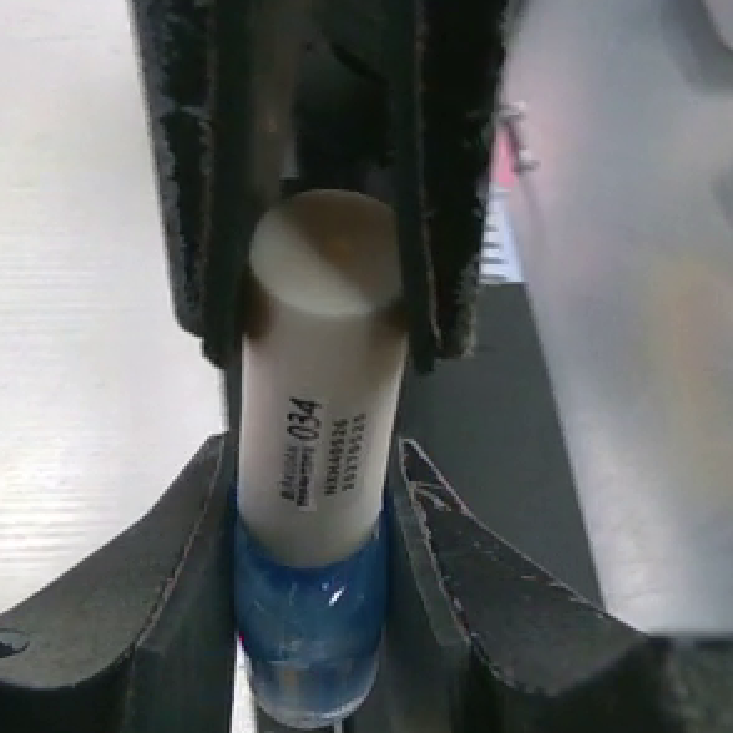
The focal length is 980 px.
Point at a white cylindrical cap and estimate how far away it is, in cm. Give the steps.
Position in the image: (327, 332)
Edges: (241, 376), (398, 382)
Size in the image = sqrt((398 - 241)^2 + (382 - 376)^2) = 157 px
Actual size ≈ 1.4 cm
Distance = focal length * actual size / size in the image = 980 * 1.4 / 157 = 8.7 cm
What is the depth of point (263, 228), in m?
0.084
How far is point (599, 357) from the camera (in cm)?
51.3
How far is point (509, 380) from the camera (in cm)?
48.9
